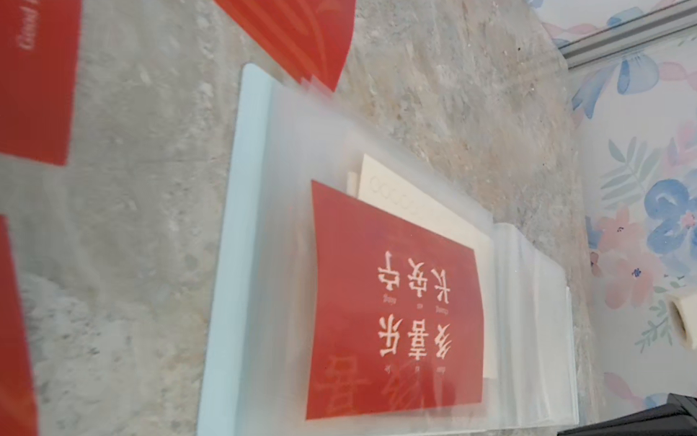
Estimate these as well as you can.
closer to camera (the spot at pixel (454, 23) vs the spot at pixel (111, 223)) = the spot at pixel (111, 223)
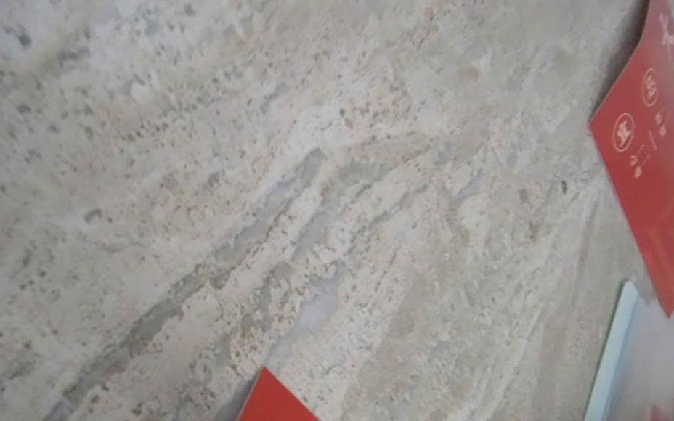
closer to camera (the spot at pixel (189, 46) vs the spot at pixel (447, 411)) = the spot at pixel (189, 46)
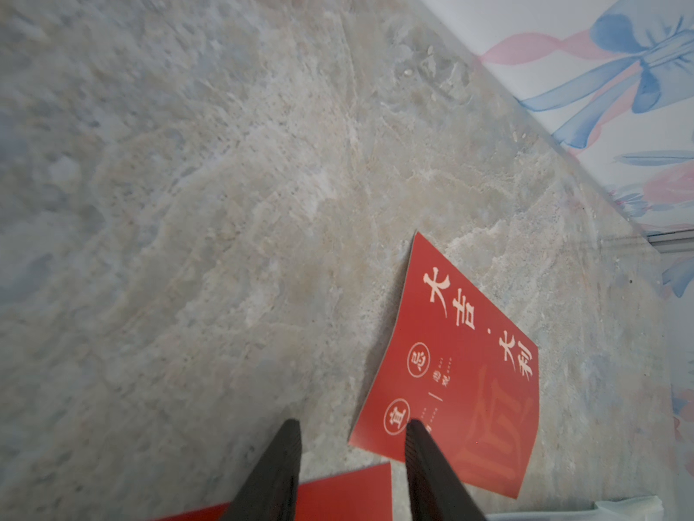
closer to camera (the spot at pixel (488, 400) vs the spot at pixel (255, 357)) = the spot at pixel (255, 357)
